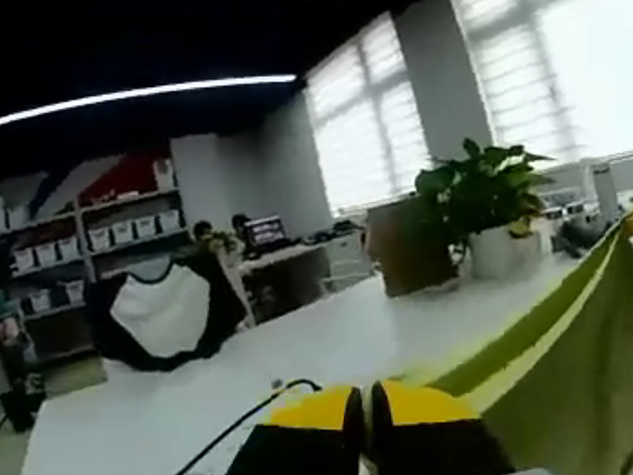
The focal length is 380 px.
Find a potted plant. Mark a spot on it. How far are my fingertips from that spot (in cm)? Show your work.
Where the fingertips would meet: pixel (364, 361), depth ≈ 12.4 cm
Potted plant: pixel (477, 199), depth ≈ 96.6 cm
Forward = object depth - fingertip depth = 96.6 - 12.4 = 84.2 cm
Right of the fingertips ≈ 27.6 cm
Down from the fingertips ≈ -8.9 cm
Distance = sqrt(forward^2 + right^2 + down^2) = sqrt(84.2^2 + 27.6^2 + (-8.9)^2) = 89.1 cm
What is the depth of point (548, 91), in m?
2.307
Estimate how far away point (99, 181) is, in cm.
413.2
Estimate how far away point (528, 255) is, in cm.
94.7
